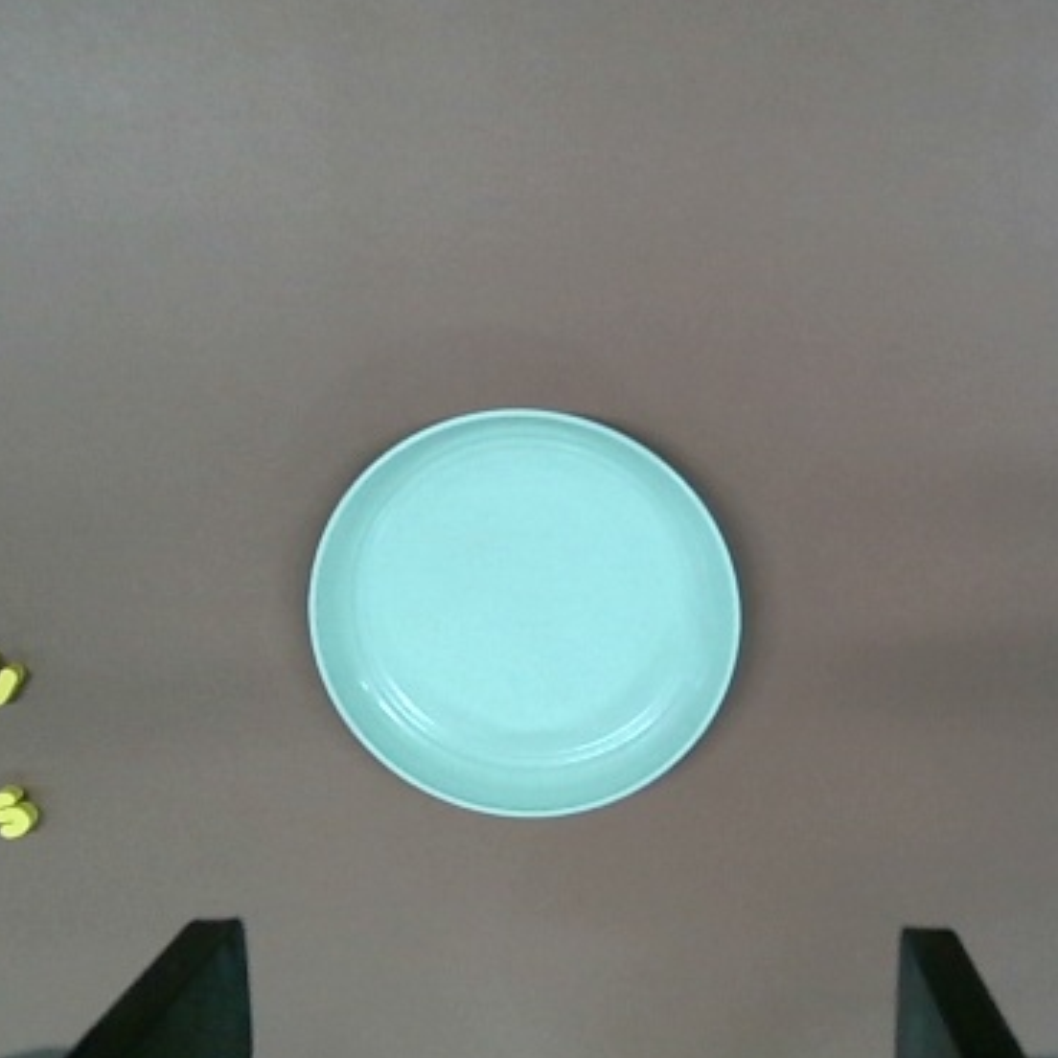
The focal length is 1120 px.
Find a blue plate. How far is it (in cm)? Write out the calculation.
Location: (524, 593)
Edges: (311, 613), (740, 613)
Size in the image = 740 − 311 = 429 px
Physical size ≈ 19.8 cm
Distance from the camera = focal length × physical size ÷ size in the image = 1120 × 19.8 ÷ 429 = 51.7 cm
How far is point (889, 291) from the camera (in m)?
0.497
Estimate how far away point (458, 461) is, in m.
0.510
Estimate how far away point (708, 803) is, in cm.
56.3
